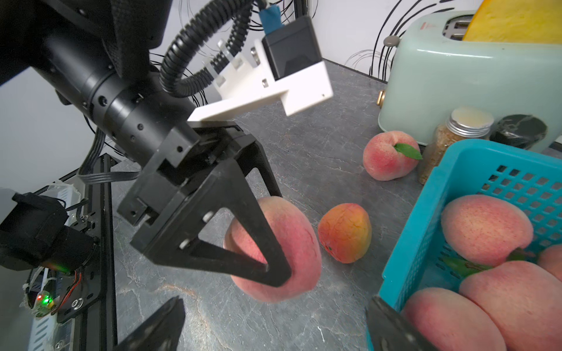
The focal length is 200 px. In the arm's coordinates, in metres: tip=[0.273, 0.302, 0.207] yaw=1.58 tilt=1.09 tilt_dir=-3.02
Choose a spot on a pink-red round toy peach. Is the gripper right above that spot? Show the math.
Pink-red round toy peach: pixel (291, 243)
Spot straight below the gripper: (308, 310)
Gap right in the picture ~ 0.005 m (measured parallel to the ground, though from here the point appears left of the landing spot)
Gap up in the picture ~ 0.026 m
Picture right, in the arm's axes = (cos(yaw), sin(yaw)) = (cos(1.58), sin(1.58)) = (-0.009, 1.000)
Picture up, in the arm's axes = (-sin(yaw), cos(yaw)) = (-1.000, -0.009)
Move = gap right * picture right + gap up * picture up = 0.005 * (-0.009, 1.000) + 0.026 * (-1.000, -0.009) = (-0.026, 0.005) m
Goal = tip + move = (0.273, 0.302) + (-0.026, 0.005) = (0.247, 0.307) m
Distance to move = sqrt((-0.026)**2 + 0.005**2) = 0.026 m
Lined up (within 0.02 m)? 0.026 >= 0.02, so no
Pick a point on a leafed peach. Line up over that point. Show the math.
Leafed peach: pixel (390, 158)
Spot straight below the gripper: (308, 310)
Gap right in the picture ~ 0.141 m
Gap up in the picture ~ 0.177 m
Picture right, in the arm's axes = (cos(yaw), sin(yaw)) = (cos(1.58), sin(1.58)) = (-0.009, 1.000)
Picture up, in the arm's axes = (-sin(yaw), cos(yaw)) = (-1.000, -0.009)
Move = gap right * picture right + gap up * picture up = 0.141 * (-0.009, 1.000) + 0.177 * (-1.000, -0.009) = (-0.178, 0.139) m
Goal = tip + move = (0.273, 0.302) + (-0.178, 0.139) = (0.095, 0.441) m
Distance to move = sqrt((-0.178)**2 + 0.139**2) = 0.226 m
Lined up before the move (within 0.02 m)? 0.226 >= 0.02, so no
